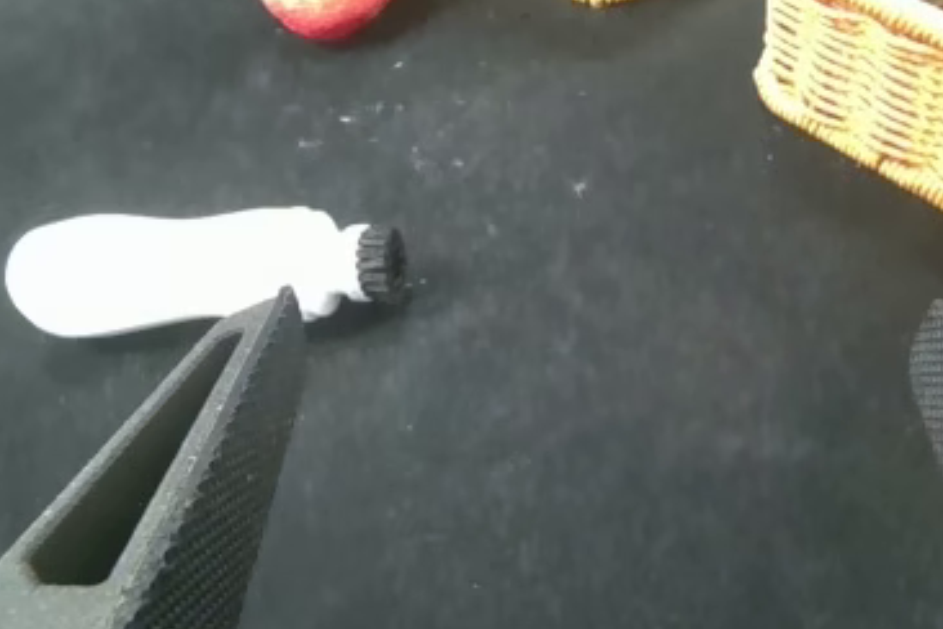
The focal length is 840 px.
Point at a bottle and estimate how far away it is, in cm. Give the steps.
Pixel: (181, 274)
Opposite edges: (6, 279), (405, 263)
Apparent size = √((405 - 6)² + (279 - 263)²) = 399 px
True size ≈ 15.1 cm
Distance = focal length · true size / apparent size = 840 · 15.1 / 399 = 31.8 cm
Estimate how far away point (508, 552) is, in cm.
25.4
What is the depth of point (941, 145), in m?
0.27
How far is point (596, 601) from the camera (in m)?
0.24
